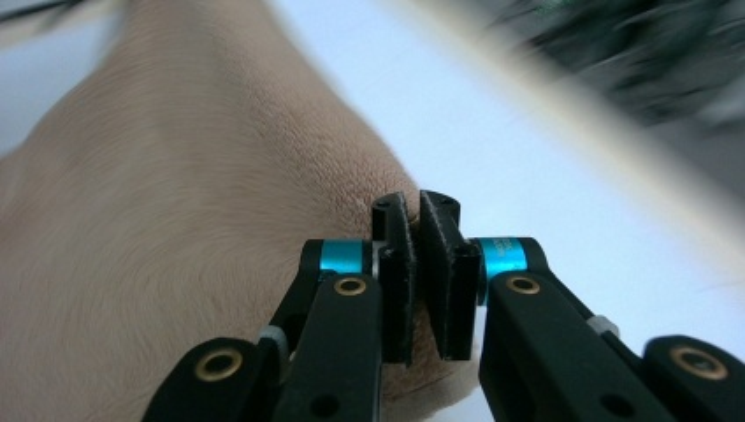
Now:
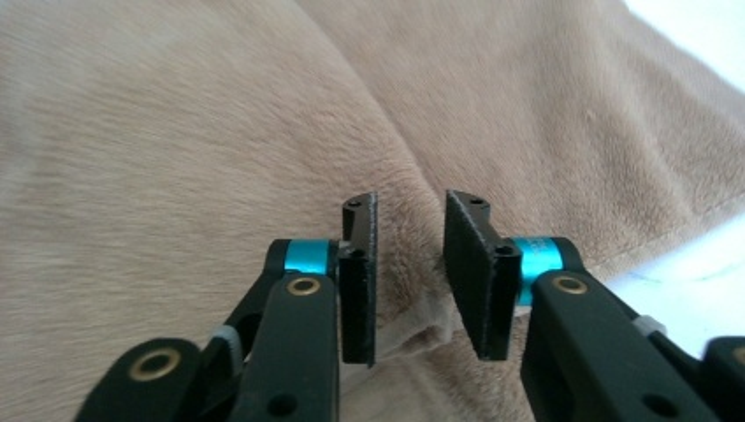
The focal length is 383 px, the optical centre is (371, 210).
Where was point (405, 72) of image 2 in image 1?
hidden
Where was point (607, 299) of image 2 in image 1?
on the gripper
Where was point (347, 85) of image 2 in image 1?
hidden
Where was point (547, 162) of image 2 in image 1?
hidden
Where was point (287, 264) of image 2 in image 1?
on the gripper
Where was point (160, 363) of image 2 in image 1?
on the gripper
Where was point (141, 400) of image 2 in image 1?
on the gripper
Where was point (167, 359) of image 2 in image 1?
on the gripper
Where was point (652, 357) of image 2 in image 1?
on the gripper
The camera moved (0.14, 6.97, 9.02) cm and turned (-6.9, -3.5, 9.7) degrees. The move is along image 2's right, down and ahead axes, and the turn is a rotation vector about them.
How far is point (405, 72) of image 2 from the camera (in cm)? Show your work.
Match in image 1: hidden, so can't triangulate
Depth by eye ≈ 19.9 cm
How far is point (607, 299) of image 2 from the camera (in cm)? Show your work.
Match in image 1: it moves with the camera, so can't triangulate
Depth by eye ≈ 6.3 cm
